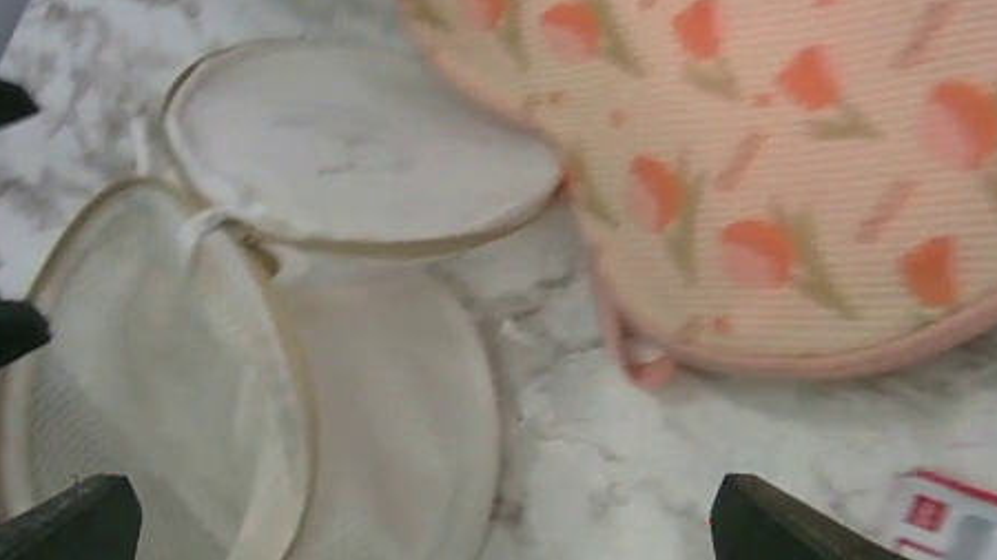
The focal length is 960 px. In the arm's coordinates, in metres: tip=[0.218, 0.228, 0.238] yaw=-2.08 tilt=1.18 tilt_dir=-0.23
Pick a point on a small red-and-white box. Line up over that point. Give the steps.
Small red-and-white box: at (956, 525)
Spot straight below the gripper: (802, 535)
Offset right in the image ~ 0.050 m
Offset up in the image ~ 0.000 m
Image right, in the arm's axes = (cos(yaw), sin(yaw)) = (cos(-2.08), sin(-2.08)) = (-0.487, -0.873)
Image up, in the arm's axes = (-sin(yaw), cos(yaw)) = (0.873, -0.487)
Move = offset right * image right + offset up * image up = 0.050 * (-0.487, -0.873) + 0.000 * (0.873, -0.487) = (-0.024, -0.044) m
New position = tip + move = (0.218, 0.228) + (-0.024, -0.044) = (0.194, 0.184) m
Distance to move = sqrt((-0.024)**2 + (-0.044)**2) = 0.050 m
Lined up before the move (within 0.02 m)? 0.050 >= 0.02, so no
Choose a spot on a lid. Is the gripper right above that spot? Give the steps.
Lid: at (335, 149)
Spot straight below the gripper: (802, 535)
Offset right in the image ~ -0.140 m
Offset up in the image ~ 0.149 m
Image right, in the arm's axes = (cos(yaw), sin(yaw)) = (cos(-2.08), sin(-2.08)) = (-0.487, -0.873)
Image up, in the arm's axes = (-sin(yaw), cos(yaw)) = (0.873, -0.487)
Move = offset right * image right + offset up * image up = -0.140 * (-0.487, -0.873) + 0.149 * (0.873, -0.487) = (0.198, 0.050) m
New position = tip + move = (0.218, 0.228) + (0.198, 0.050) = (0.416, 0.278) m
Distance to move = sqrt(0.198**2 + 0.050**2) = 0.204 m
Lined up (within 0.02 m)? 0.204 >= 0.02, so no
